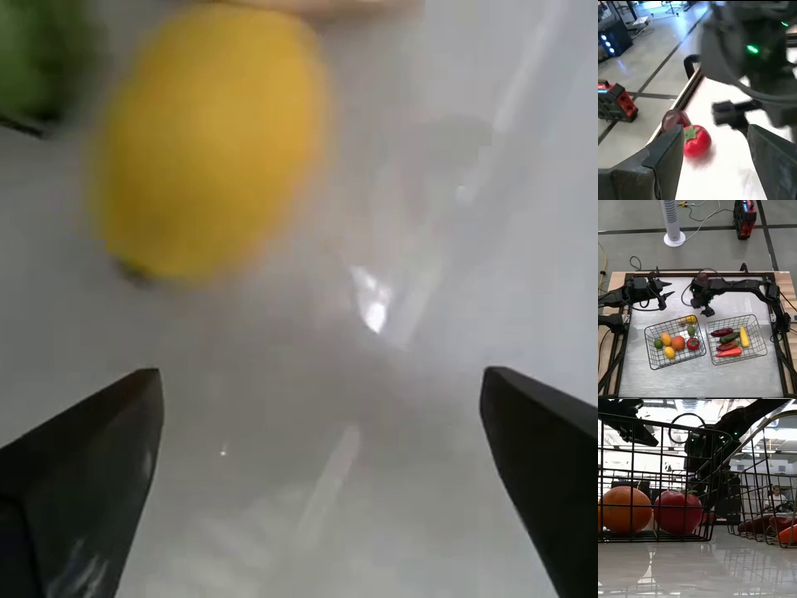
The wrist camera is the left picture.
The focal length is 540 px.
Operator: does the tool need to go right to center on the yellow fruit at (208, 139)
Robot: No
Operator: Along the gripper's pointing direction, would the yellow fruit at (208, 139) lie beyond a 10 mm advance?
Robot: Yes
